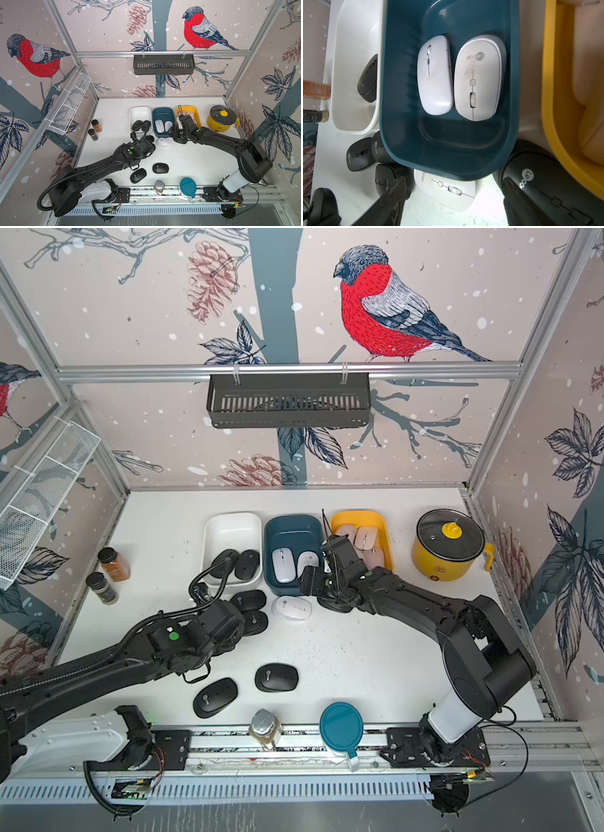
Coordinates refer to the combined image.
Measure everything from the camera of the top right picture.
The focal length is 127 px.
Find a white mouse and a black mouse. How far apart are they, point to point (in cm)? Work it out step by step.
White mouse: pixel (446, 189), depth ≈ 15.9 cm
Black mouse: pixel (548, 186), depth ≈ 10.8 cm
Offset across the image ≈ 9.6 cm
Depth offset = 15.9 − 10.8 = 5.1 cm
Distance = √(offset across the image² + depth offset²) = √(9.6² + 5.1²) = 10.9 cm
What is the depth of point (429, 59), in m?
0.182
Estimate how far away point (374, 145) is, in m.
0.231
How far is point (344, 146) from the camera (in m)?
0.354
